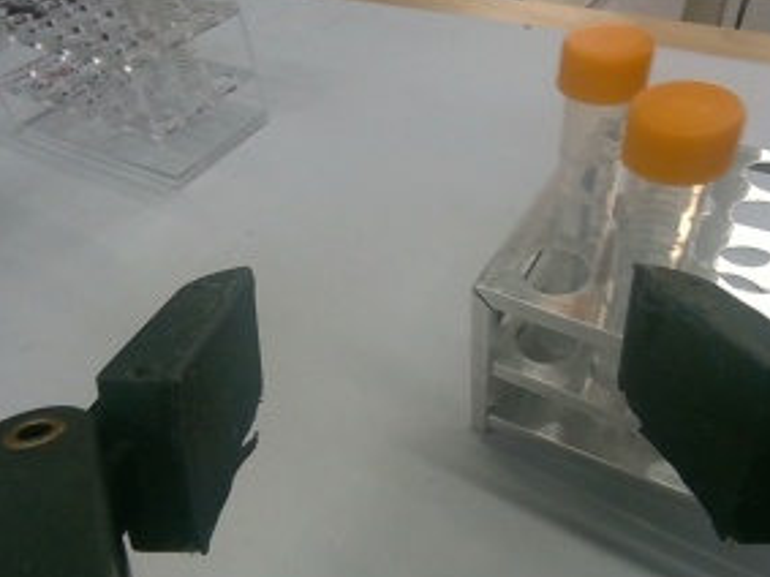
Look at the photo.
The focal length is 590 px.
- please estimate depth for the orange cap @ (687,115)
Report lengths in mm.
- around 109 mm
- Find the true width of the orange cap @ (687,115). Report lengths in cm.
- around 2.0 cm
